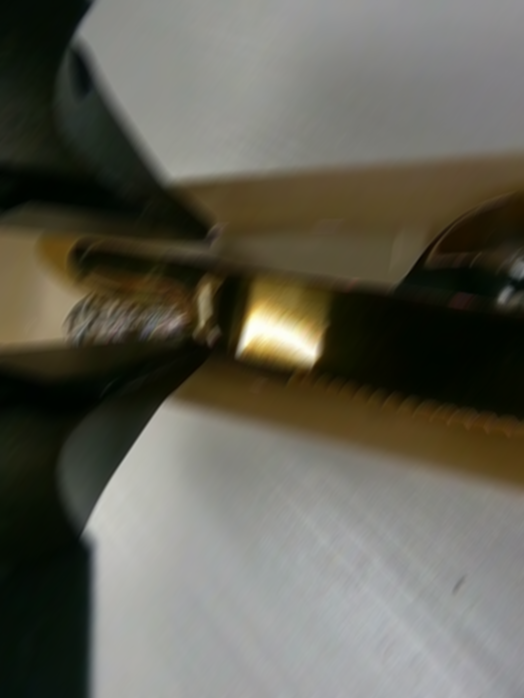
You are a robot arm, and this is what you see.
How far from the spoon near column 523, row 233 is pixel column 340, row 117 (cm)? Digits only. 5.5
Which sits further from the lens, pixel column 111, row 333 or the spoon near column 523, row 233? pixel column 111, row 333
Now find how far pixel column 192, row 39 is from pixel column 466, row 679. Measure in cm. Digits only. 17.6
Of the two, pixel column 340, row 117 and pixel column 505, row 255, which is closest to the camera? pixel column 505, row 255
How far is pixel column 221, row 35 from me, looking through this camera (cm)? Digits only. 16.6
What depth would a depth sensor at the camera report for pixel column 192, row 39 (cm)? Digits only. 17.4
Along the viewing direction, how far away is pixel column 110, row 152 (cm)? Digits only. 8.1
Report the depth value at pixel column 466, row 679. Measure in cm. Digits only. 10.1
